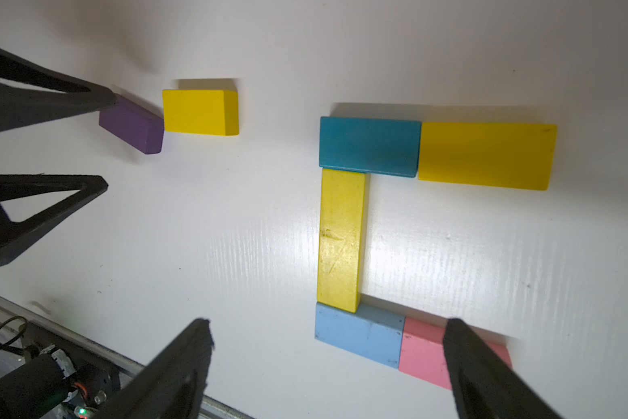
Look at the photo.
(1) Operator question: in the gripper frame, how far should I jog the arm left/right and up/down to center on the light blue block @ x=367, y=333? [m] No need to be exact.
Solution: Move 0.03 m to the right and 0.07 m down.
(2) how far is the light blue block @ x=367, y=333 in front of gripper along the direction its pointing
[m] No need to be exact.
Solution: Around 0.06 m to go.
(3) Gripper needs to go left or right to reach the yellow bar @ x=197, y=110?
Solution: left
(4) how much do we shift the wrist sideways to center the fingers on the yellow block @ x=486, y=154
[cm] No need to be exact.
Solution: Just about 8 cm to the right.
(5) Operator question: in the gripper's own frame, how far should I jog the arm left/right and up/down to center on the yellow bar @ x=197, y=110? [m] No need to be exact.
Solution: The sideways and vertical offset from the gripper's axis to the yellow bar @ x=197, y=110 is 0.09 m to the left and 0.04 m up.
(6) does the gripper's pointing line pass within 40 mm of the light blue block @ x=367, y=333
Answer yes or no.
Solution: no
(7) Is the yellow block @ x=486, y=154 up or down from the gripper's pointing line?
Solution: To aim directly at the yellow block @ x=486, y=154, the end effector must shift, in its own frame, up.
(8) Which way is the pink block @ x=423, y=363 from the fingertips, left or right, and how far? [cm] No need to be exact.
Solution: About 6 cm to the right.
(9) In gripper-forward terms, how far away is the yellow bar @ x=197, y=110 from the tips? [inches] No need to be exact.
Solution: About 5 in.
